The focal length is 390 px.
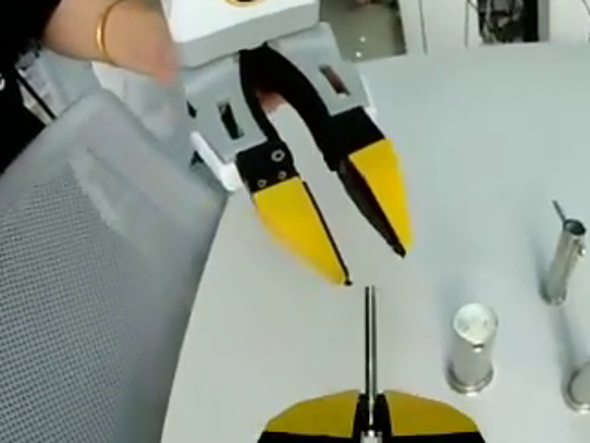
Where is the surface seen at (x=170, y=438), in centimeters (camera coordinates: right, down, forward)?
(-8.5, 13.7, 21.4)

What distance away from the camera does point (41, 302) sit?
220mm

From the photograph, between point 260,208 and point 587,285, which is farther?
point 587,285

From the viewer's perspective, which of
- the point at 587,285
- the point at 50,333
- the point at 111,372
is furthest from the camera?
the point at 111,372

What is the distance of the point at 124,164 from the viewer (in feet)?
0.980

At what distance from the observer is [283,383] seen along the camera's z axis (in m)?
0.222

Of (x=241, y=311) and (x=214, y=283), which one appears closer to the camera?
(x=241, y=311)

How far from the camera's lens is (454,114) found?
0.363 m

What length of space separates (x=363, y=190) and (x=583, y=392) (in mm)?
150

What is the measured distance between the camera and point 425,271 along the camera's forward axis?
24.7 centimetres

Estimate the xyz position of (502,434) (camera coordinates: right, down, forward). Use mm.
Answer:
(103, 112, 158)

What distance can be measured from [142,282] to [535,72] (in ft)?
1.564

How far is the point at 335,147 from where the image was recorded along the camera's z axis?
0.540 ft

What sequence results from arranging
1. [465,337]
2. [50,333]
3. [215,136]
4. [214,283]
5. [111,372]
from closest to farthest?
[465,337], [215,136], [50,333], [111,372], [214,283]

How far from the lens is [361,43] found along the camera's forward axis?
8.738ft

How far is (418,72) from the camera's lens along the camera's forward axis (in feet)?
1.475

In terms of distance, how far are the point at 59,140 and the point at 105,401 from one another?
19.3cm

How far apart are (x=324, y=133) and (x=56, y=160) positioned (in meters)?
0.211

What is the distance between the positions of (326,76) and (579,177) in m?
0.230

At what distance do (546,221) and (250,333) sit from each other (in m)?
0.224

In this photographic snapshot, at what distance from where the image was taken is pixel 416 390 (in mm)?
192

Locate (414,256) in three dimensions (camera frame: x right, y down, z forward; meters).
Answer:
(0.082, 0.024, 0.258)
